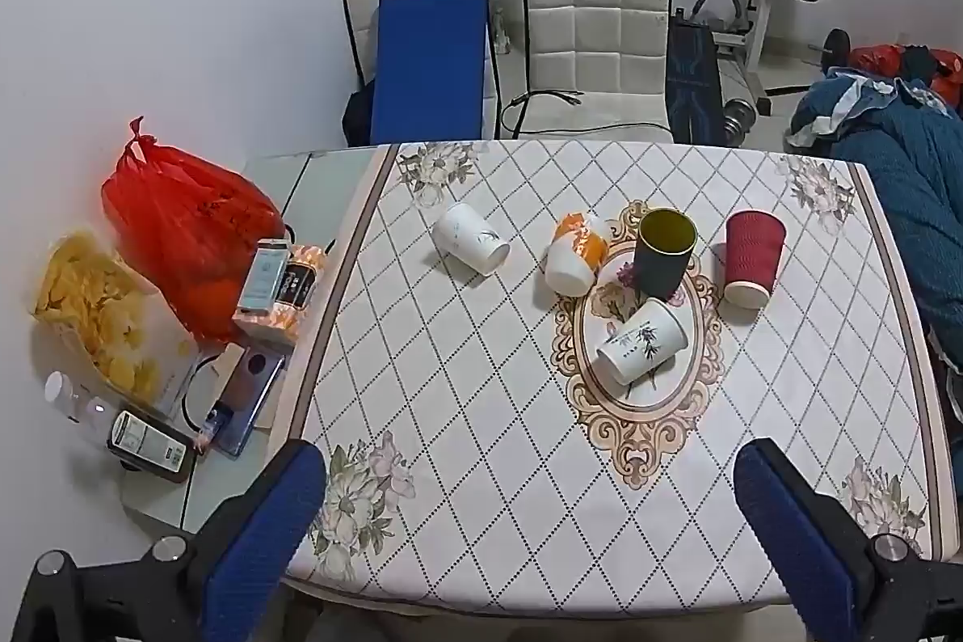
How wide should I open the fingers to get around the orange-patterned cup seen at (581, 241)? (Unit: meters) 0.067 m
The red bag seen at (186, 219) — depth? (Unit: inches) 22.1 in
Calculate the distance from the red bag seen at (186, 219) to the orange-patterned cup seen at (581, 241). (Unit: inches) 21.3 in
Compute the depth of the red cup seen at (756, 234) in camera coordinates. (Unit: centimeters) 59.4 cm
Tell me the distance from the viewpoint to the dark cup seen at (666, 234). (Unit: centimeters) 59.0 cm
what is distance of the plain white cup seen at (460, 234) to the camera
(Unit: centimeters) 64.2 cm
